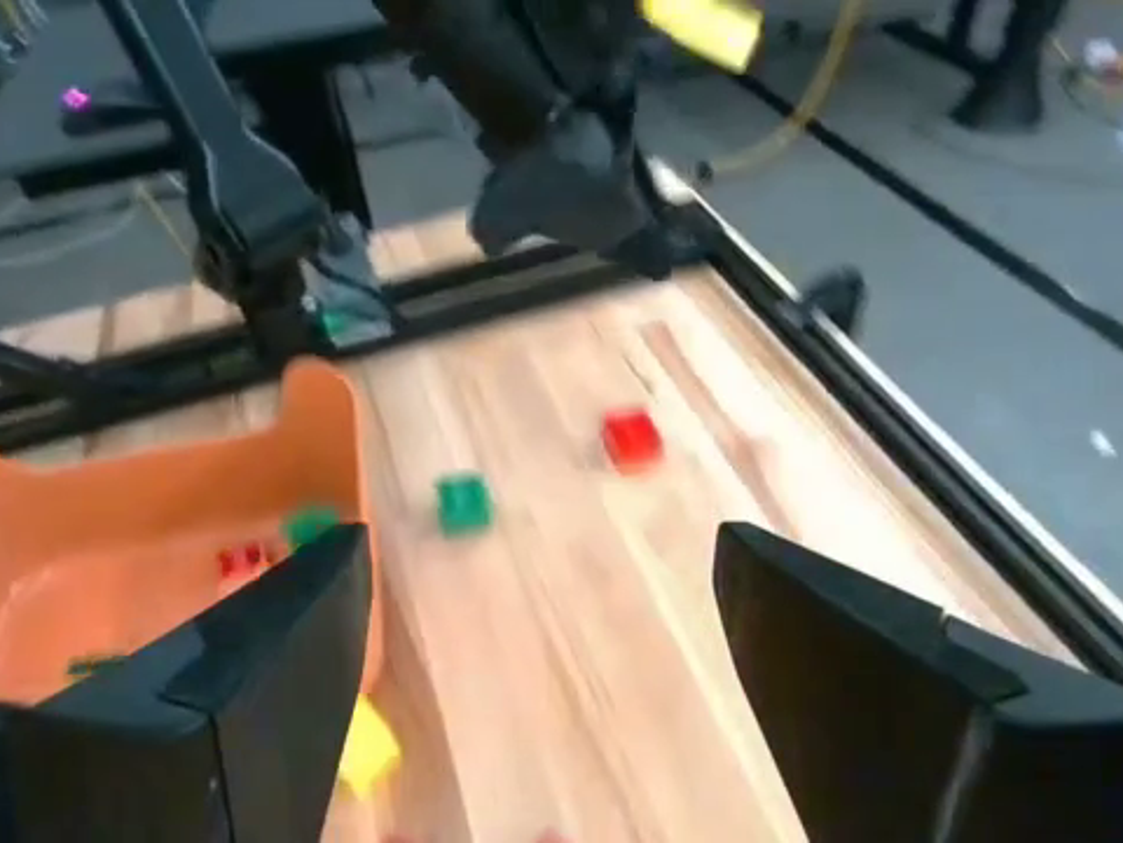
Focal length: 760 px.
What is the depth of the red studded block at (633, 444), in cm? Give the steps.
True size ≈ 4.3 cm
Edge pixels: (622, 409), (642, 469)
Apparent size = √((642 - 622)² + (469 - 409)²) = 63 px
Depth = focal length × true size / apparent size = 760 × 4.3 / 63 = 51.9 cm
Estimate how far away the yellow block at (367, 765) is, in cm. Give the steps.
True size ≈ 4.2 cm
Edge pixels: (359, 797), (381, 718)
Apparent size = √((381 - 359)² + (797 - 718)²) = 82 px
Depth = focal length × true size / apparent size = 760 × 4.2 / 82 = 38.9 cm
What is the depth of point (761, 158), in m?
2.464
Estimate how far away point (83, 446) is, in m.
0.588
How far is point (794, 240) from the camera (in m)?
2.117
